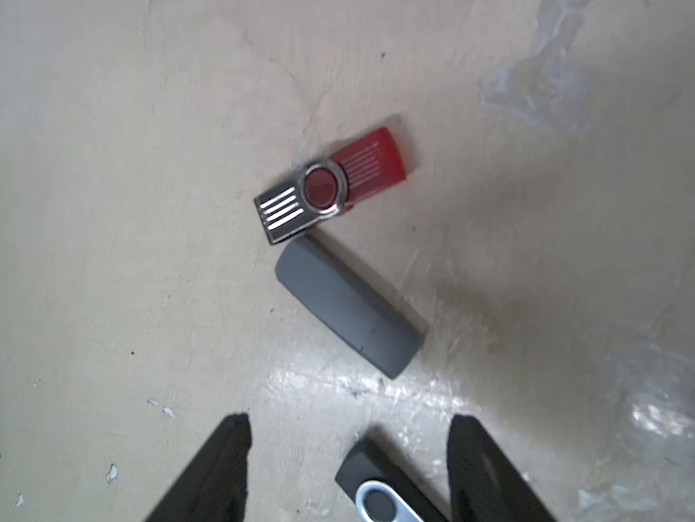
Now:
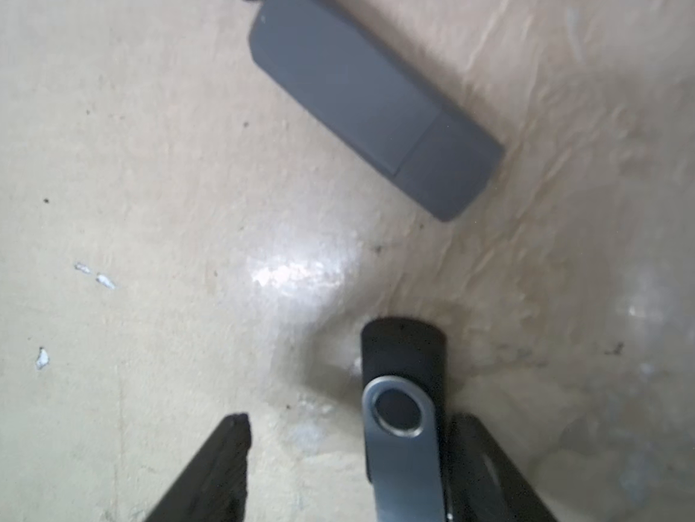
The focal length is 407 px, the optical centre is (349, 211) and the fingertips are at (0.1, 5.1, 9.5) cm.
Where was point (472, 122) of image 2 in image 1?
[404, 319]
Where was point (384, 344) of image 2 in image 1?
[366, 457]
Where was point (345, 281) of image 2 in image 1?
[335, 415]
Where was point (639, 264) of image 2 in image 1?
[508, 407]
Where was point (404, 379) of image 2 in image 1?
[382, 483]
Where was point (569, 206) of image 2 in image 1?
[464, 369]
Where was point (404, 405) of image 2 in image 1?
[383, 503]
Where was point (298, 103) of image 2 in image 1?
[302, 304]
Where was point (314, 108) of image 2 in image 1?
[311, 308]
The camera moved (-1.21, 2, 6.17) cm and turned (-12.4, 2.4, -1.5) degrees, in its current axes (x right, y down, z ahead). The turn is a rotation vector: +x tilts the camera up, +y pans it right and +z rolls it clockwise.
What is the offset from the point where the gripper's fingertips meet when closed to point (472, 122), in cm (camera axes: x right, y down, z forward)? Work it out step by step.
Match in image 1: (404, 319)
Lens distortion: small, but non-square pixels can throw off triangulation
Depth ≈ 7.7 cm
Right of the camera = (x − centre x) × depth ÷ focal length = (472 − 349) × 7.7 ÷ 407 = 2.3 cm
Down from the camera = (y − centre y) × depth ÷ focal length = (122 − 211) × 7.7 ÷ 407 = -1.7 cm
Offset = (right, down, depth) − fingertips = (2.3, -1.7, 7.7) − (0.1, 5.1, 9.5) = (2.2, -6.8, -1.8) cm
Is that point where the fingertips would close? no
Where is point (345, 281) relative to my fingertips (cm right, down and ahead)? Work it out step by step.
Match in image 1: (335, 415)
Lens distortion: small, but non-square pixels can throw off triangulation
Depth ≈ 10.0 cm
Right of the camera = (x − centre x) × depth ÷ focal length = (345 − 349) × 10.0 ÷ 407 = -0.1 cm
Down from the camera = (y − centre y) × depth ÷ focal length = (281 − 211) × 10.0 ÷ 407 = 1.7 cm
Offset = (right, down, depth) − fingertips = (-0.1, 1.7, 10.0) − (0.1, 5.1, 9.5) = (-0.2, -3.4, 0.5) cm
Is that point where the fingertips would close? no
